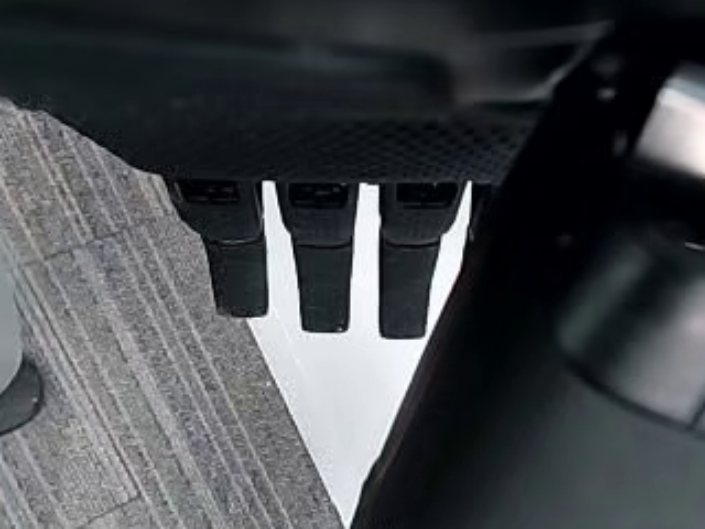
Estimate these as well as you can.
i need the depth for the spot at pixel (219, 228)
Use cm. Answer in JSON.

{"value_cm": 13}

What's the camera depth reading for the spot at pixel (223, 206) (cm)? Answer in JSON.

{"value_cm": 12}

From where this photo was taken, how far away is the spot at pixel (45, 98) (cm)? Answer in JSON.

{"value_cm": 7}

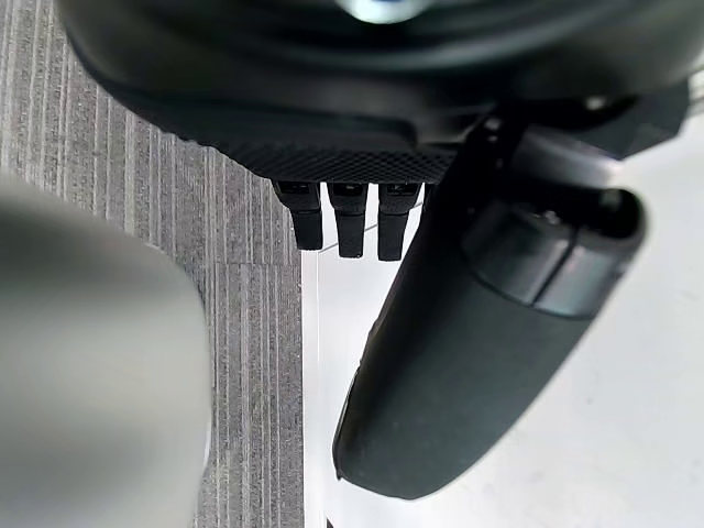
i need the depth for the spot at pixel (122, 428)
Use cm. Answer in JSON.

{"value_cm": 14}

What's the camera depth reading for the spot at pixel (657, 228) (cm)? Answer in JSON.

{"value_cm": 15}

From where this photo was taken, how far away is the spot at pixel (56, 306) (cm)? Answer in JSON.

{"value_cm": 13}

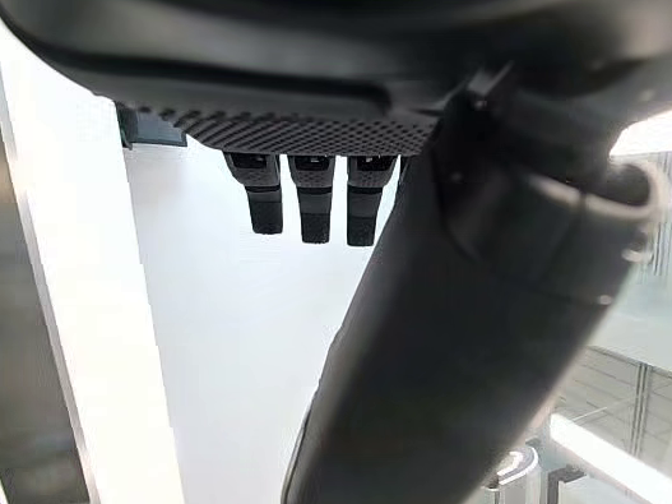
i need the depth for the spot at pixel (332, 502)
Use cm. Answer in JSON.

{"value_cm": 7}

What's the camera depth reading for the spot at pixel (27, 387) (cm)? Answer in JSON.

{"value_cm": 31}

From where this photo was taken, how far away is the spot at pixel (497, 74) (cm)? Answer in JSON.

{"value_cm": 5}

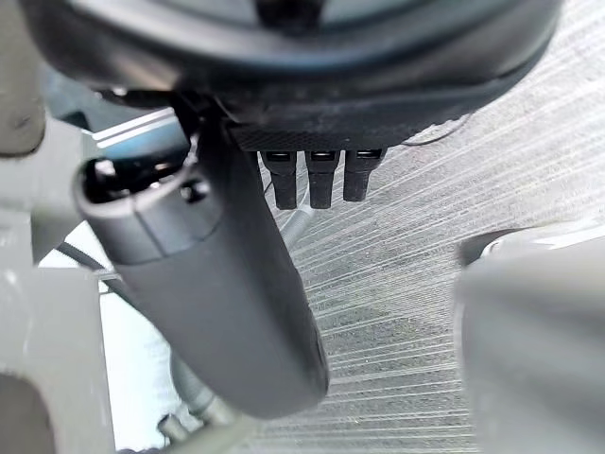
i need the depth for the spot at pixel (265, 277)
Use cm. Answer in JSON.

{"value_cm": 6}

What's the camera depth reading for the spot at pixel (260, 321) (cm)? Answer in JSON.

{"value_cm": 6}

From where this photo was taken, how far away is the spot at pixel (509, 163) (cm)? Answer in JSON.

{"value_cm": 52}

